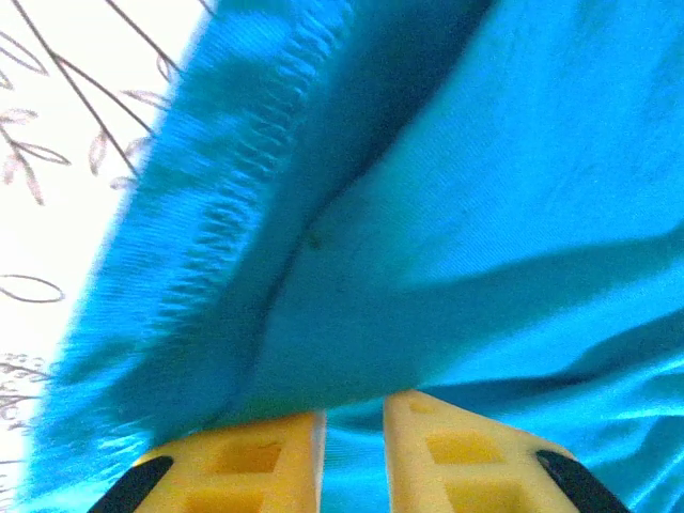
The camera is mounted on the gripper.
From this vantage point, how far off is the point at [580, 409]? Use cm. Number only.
13
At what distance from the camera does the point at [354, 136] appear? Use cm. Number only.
7
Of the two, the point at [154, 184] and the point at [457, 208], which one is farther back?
point at [457, 208]
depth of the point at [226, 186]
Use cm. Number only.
7
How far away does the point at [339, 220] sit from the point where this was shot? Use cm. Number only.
8
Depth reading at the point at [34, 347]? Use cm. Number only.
6
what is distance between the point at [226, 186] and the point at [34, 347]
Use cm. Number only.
4
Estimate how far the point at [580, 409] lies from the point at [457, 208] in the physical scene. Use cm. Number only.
9
